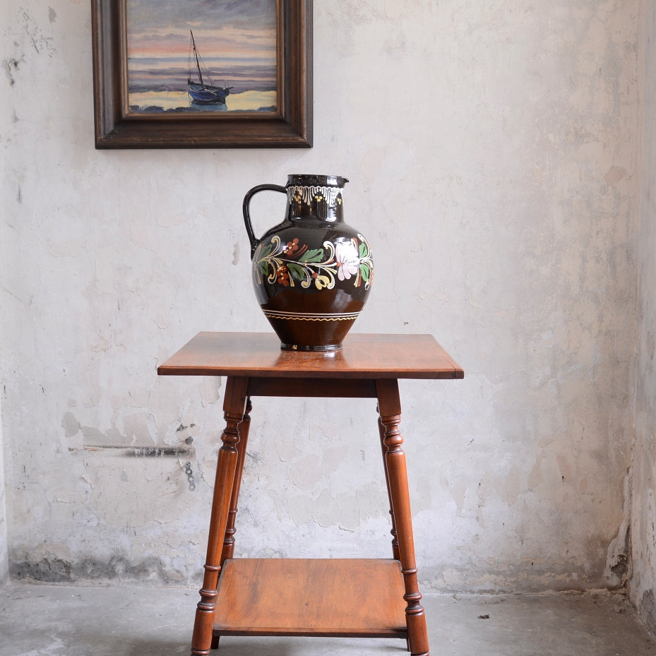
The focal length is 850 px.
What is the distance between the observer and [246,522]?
2.57m

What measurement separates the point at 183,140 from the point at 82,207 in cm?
36

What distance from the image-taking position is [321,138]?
2.48 meters

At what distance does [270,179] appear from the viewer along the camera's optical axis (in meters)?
2.49

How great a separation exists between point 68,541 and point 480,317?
144 cm

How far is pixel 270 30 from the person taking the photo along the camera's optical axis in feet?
8.00

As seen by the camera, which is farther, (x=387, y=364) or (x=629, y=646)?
(x=629, y=646)

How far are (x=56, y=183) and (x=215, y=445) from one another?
0.91 meters

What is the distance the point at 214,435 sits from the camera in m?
2.58

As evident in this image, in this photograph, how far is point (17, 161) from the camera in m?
2.52

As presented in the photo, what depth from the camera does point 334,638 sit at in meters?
2.31

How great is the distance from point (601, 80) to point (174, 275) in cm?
136

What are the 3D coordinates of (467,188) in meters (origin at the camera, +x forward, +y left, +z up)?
(2.49, -0.41, 0.41)

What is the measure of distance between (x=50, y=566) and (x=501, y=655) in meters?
1.39

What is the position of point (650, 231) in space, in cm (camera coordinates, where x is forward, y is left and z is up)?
(238, -90, 27)

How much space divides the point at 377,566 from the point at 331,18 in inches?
60.1

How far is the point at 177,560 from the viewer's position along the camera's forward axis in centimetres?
260

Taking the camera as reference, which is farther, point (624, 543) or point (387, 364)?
point (624, 543)

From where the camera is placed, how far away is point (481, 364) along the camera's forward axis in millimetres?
2532

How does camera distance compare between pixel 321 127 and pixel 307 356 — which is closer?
pixel 307 356

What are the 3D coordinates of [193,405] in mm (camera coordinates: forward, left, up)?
(2568, 409, -236)
